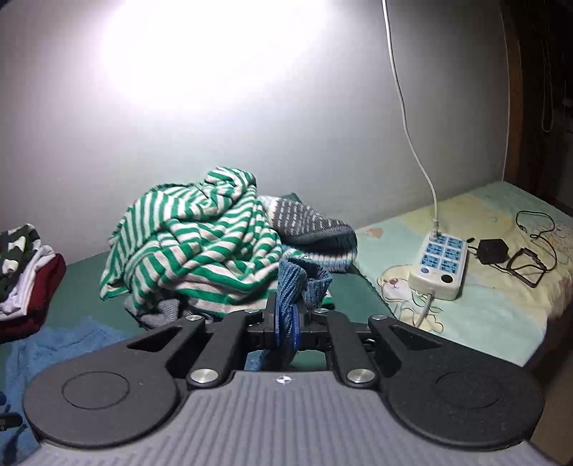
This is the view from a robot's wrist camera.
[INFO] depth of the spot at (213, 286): 26.3 centimeters
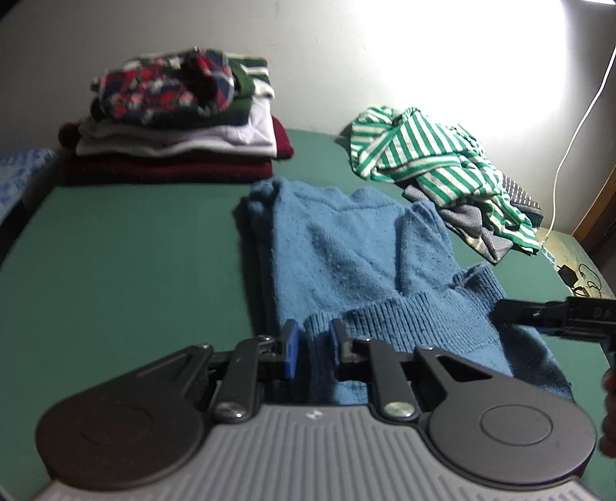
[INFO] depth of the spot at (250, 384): 6.8 centimeters
